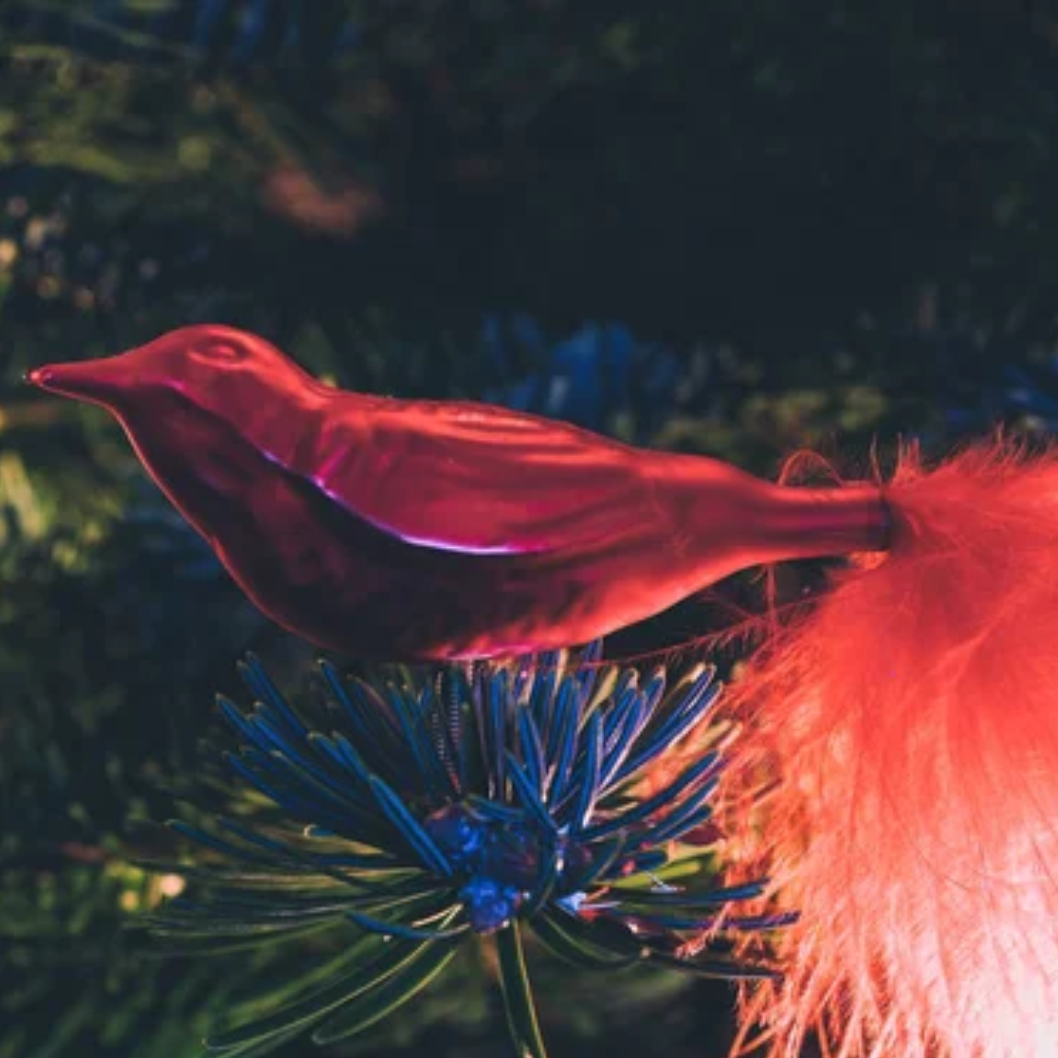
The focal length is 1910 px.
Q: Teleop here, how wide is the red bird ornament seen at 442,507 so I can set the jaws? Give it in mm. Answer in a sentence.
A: The width of the red bird ornament seen at 442,507 is 26 millimeters.
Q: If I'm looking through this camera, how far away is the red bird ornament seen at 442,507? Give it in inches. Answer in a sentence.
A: Relative to the camera, the red bird ornament seen at 442,507 sits at a depth of 7.7 inches.
